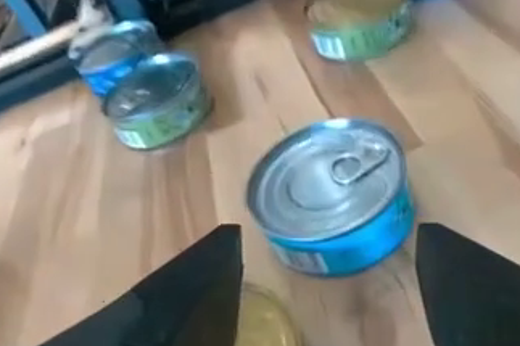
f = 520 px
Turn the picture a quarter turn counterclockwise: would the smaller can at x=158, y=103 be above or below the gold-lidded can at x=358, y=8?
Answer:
Below.
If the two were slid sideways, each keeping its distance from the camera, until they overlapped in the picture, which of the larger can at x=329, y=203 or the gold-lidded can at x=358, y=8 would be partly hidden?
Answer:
The gold-lidded can.
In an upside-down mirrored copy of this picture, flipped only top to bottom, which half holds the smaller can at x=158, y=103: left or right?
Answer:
Left.
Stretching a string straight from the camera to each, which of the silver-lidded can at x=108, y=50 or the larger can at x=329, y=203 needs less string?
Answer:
The larger can.
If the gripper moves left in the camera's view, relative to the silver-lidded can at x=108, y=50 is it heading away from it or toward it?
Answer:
Toward it.
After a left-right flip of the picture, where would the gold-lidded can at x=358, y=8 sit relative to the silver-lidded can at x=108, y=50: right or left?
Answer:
Left.
